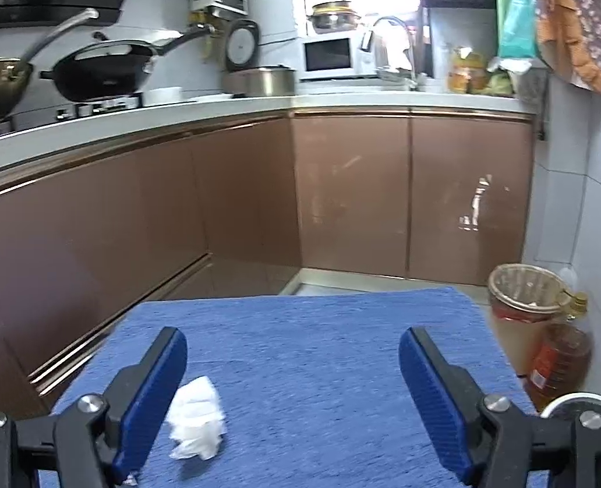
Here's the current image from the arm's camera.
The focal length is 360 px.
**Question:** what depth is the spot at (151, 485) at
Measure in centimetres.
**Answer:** It's roughly 27.3 cm from the lens.

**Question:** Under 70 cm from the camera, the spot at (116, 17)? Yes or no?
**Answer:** No

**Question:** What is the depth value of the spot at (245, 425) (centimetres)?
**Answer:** Somewhere near 35.5 cm.

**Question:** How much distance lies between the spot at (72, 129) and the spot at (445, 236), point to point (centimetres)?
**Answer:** approx 122.0 cm

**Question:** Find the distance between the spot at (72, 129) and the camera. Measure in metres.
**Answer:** I'd say 0.486 m.

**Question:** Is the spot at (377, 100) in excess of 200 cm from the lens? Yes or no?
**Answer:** No

